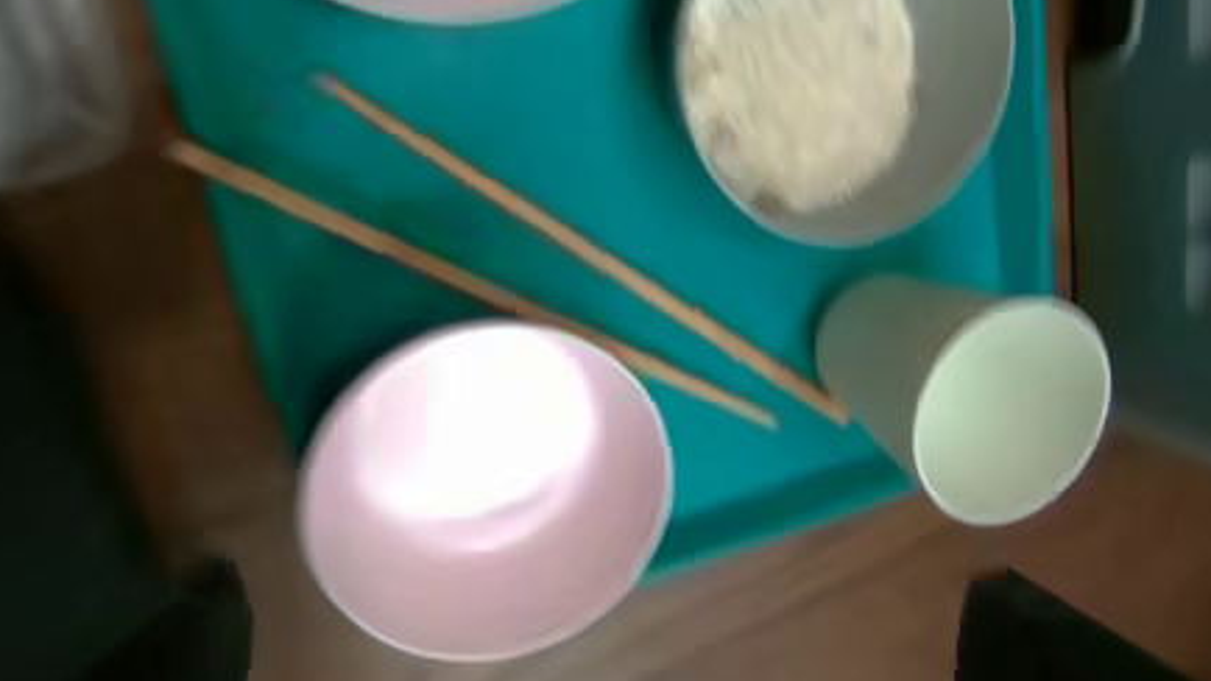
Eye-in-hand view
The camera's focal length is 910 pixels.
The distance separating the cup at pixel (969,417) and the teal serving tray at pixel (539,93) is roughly 18.6 cm.
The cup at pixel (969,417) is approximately 9.4 cm in width.
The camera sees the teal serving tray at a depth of 31.1 cm.
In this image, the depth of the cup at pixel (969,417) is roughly 31.5 cm.
